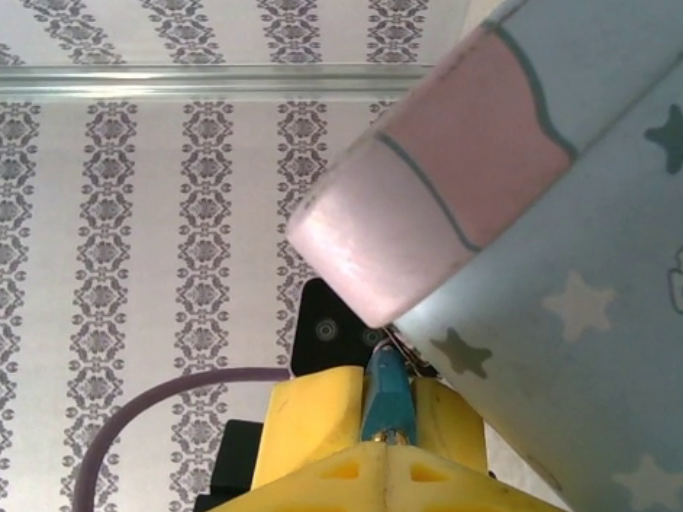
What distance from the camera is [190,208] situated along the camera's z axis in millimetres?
808

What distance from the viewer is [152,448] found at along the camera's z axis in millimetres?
747

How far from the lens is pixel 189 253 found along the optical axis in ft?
2.611

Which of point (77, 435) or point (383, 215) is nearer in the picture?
point (383, 215)

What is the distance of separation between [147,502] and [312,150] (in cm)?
51.3

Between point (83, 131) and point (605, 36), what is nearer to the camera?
point (605, 36)

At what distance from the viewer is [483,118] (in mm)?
65

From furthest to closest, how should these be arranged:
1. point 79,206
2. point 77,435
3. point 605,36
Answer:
point 79,206 → point 77,435 → point 605,36

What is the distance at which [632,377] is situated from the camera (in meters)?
0.062

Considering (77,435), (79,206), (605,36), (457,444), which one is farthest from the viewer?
(79,206)

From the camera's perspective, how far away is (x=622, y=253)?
0.061 meters

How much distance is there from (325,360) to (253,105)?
2.235ft

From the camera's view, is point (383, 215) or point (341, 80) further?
point (341, 80)

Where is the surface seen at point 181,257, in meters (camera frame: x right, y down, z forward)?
(-0.215, 0.002, 0.795)

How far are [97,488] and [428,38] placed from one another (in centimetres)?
71.7

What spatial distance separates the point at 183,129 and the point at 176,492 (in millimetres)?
488

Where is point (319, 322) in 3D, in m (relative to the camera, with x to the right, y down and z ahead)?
(-0.008, 0.026, 0.221)

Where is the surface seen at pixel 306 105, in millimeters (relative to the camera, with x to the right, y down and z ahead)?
(-49, -219, 835)

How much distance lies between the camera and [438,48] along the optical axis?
77.0cm

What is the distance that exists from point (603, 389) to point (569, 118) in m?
0.031

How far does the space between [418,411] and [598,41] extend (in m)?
0.084

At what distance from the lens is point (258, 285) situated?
2.579 feet

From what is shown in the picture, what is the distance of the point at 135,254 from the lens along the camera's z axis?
2.612ft
